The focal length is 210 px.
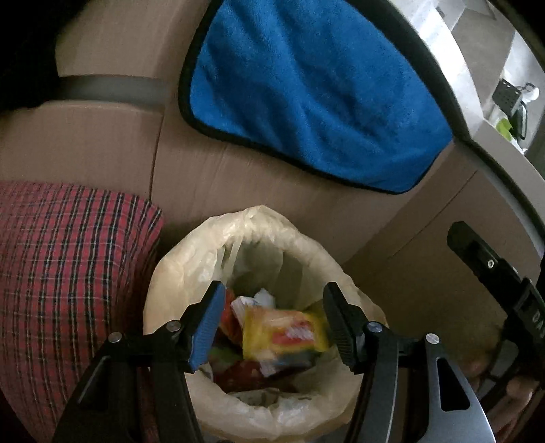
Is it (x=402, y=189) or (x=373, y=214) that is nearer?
(x=402, y=189)

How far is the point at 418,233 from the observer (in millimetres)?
313

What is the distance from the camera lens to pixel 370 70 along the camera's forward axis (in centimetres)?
12.6

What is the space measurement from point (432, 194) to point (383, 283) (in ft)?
0.644

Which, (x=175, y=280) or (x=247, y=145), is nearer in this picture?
(x=175, y=280)

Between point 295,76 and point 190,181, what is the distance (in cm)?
13.6

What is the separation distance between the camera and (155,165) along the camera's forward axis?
0.539 feet

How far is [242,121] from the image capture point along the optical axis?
0.480 ft

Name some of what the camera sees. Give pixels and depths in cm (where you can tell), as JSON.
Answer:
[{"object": "red plaid cushion", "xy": [68, 266]}, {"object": "pale plastic bag", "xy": [191, 259], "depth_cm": 16.1}, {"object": "blue towel", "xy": [307, 89], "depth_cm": 13.5}, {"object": "yellow snack wrapper", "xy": [283, 336]}]

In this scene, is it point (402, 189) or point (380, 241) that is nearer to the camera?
point (402, 189)

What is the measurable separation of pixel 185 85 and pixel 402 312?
0.449m

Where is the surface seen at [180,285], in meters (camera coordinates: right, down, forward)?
(-0.071, 0.042, 0.144)

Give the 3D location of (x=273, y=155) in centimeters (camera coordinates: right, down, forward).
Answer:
(0.0, -6.8, 18.3)

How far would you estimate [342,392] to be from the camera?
0.138 meters

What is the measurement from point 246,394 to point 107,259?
0.161 meters

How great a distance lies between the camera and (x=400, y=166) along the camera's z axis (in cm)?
23.1

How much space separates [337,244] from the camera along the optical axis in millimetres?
371

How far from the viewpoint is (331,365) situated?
0.171 metres
